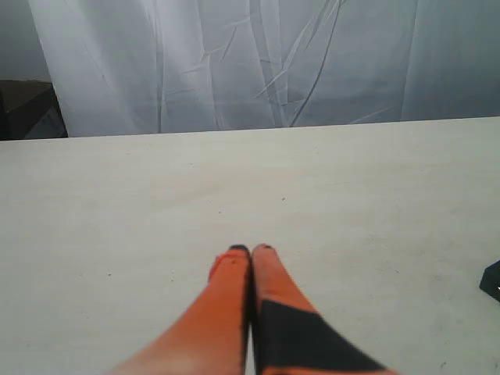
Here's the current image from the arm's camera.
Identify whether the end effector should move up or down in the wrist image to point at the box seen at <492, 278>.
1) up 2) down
2) down
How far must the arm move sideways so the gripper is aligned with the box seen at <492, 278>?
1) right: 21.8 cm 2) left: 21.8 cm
1) right: 21.8 cm
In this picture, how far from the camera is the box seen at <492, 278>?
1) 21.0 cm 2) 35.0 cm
2) 35.0 cm
